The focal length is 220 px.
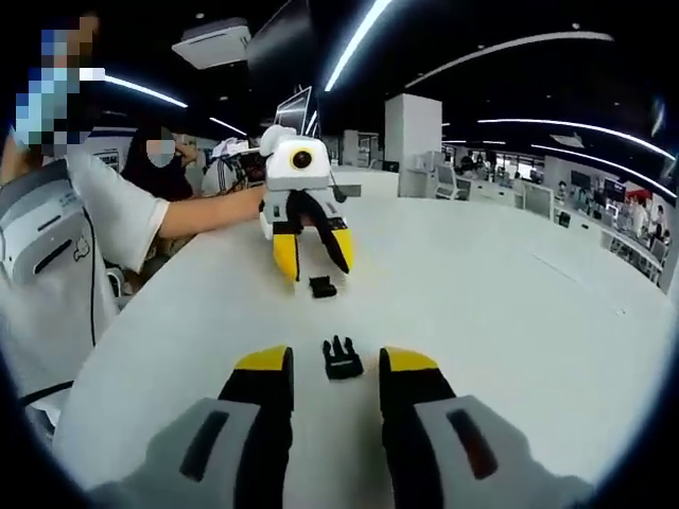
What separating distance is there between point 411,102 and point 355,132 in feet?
5.487

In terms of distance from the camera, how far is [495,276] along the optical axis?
246 millimetres

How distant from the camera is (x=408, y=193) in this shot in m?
4.549

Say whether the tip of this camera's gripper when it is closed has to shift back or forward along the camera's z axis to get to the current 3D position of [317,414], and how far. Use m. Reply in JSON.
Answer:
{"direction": "back", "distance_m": 0.030}

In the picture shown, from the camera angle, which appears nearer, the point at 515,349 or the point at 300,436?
the point at 300,436

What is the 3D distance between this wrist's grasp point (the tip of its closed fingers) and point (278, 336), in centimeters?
6.0

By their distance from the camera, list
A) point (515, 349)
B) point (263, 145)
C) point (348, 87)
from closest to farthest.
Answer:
point (515, 349)
point (263, 145)
point (348, 87)

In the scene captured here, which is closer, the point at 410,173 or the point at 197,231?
the point at 197,231

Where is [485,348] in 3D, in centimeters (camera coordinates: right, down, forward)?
(11.4, 7.3, 13.6)

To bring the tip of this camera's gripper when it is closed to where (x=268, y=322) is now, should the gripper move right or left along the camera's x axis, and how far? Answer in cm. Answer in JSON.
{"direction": "left", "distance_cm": 6.5}

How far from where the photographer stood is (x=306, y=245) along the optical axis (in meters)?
0.317

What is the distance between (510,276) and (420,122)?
513.5 centimetres

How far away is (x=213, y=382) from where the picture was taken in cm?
10.6

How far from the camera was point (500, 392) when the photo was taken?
9.6 centimetres

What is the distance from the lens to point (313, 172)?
259 millimetres

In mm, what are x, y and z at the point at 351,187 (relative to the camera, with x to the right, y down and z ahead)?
(130, -659, 2117)

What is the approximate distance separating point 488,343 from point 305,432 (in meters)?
0.149

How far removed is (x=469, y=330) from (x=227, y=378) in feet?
0.605

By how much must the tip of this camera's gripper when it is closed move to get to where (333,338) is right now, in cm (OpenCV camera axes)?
(-1.5, 0.5, 2.6)

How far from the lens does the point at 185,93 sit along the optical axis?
9.685 feet

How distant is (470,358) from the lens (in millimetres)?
129

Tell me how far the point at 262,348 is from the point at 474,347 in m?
0.157

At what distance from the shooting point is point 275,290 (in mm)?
208

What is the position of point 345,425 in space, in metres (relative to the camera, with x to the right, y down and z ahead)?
(0.004, 0.088, 0.091)

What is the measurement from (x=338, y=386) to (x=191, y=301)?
15.7 centimetres

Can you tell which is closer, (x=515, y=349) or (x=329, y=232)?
(x=515, y=349)

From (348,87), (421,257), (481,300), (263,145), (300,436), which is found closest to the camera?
(300,436)
